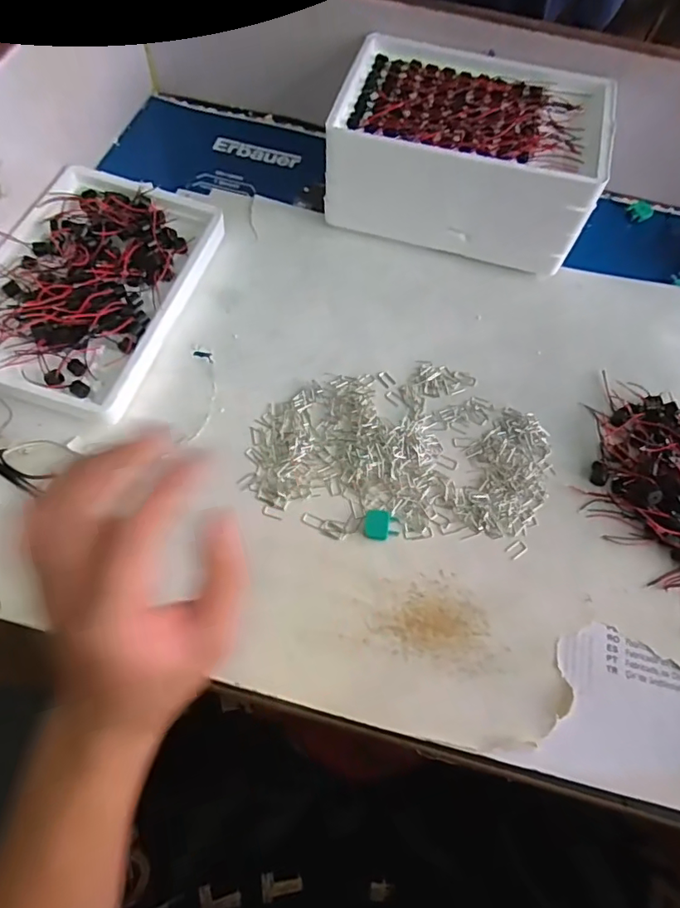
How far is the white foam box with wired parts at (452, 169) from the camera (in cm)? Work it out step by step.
Edge pixels: (325, 126), (607, 182)
Physical size ≈ 27.8 cm
Size in pixels = √((607 - 325)² + (182 - 126)²) = 288 px
Focal length ≈ 520 px
Depth = focal length · physical size / size in pixels = 520 · 27.8 / 288 = 50.2 cm
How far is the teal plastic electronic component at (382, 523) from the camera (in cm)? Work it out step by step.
Edge pixels: (362, 532), (398, 532)
Physical size ≈ 2.7 cm
Size in pixels = 398 - 362 = 36 px
Depth = focal length · physical size / size in pixels = 520 · 2.7 / 36 = 39.0 cm
